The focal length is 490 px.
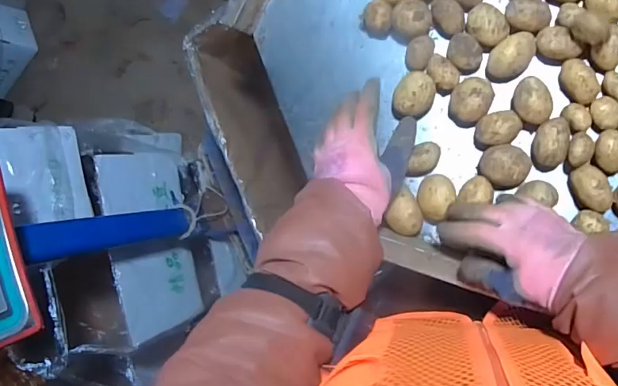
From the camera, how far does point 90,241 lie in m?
0.873

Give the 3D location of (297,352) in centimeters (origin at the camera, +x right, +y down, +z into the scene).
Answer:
(-1.2, 12.6, 37.4)

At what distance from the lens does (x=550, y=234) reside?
0.385 meters

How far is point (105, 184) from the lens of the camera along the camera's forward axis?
928mm

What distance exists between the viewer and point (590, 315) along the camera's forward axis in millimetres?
336

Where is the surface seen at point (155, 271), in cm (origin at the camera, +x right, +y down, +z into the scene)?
(-34.4, 16.6, 103.4)

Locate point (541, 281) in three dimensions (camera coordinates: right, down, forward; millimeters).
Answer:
(197, 76, 377)

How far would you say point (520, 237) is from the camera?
15.55 inches

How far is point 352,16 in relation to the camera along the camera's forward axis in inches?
22.53

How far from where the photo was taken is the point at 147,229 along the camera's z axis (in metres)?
1.030

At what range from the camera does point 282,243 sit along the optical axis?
43.0 cm

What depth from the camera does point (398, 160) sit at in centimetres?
49.3
